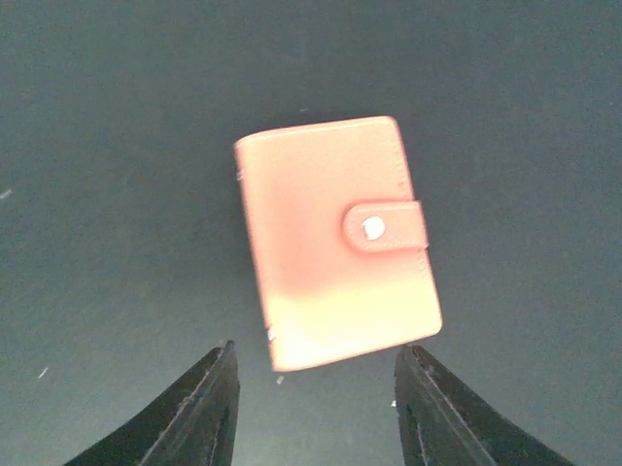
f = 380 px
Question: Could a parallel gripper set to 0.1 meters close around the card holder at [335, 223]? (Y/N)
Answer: Y

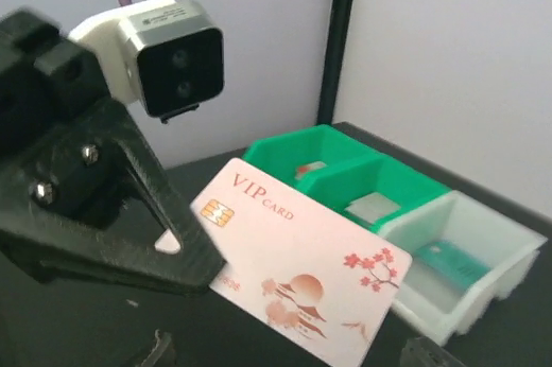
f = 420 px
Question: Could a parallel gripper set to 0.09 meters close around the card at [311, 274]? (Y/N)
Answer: Y

